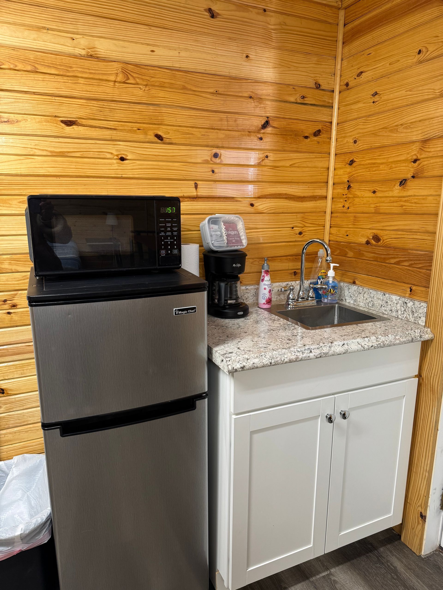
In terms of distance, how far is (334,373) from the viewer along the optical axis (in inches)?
56.1

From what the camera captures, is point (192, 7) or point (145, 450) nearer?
point (145, 450)

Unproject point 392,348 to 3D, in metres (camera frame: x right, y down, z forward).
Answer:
(0.65, 0.20, 1.51)

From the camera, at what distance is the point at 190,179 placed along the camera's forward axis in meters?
1.73

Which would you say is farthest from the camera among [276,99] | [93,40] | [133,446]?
[276,99]

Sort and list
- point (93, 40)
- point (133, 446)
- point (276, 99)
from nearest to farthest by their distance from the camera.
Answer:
1. point (133, 446)
2. point (93, 40)
3. point (276, 99)

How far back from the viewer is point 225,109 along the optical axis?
5.71ft

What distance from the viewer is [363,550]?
5.57ft

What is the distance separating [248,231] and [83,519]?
131 centimetres

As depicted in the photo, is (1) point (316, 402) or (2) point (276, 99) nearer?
(1) point (316, 402)

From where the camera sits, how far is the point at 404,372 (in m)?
1.57

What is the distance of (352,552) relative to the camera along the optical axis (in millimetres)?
1688

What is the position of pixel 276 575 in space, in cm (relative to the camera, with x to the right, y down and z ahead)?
(22, 112, 160)

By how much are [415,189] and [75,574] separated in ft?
5.90

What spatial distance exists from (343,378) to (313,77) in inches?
55.6

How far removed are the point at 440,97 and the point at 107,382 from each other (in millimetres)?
1526

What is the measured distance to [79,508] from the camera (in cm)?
118

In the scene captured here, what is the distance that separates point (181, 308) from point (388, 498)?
48.4 inches

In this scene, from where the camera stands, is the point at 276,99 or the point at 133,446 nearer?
the point at 133,446

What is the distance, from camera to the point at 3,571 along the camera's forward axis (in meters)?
1.30

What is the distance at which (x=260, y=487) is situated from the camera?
1.37 m

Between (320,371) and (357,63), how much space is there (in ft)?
4.68

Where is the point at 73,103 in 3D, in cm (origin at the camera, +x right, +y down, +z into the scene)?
(-55, -71, 149)
